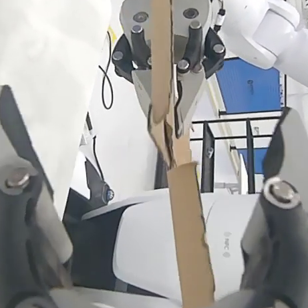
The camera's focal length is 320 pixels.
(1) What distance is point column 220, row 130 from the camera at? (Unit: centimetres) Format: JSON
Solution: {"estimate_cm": 372.9}
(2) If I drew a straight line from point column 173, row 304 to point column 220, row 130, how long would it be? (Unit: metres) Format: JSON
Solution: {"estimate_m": 3.268}
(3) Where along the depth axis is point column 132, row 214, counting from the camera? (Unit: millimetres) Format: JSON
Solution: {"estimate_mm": 665}
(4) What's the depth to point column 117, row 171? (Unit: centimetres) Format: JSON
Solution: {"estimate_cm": 202.0}
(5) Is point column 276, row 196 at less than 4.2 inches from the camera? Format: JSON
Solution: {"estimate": true}
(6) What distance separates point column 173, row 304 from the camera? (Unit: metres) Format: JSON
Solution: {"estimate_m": 0.590}
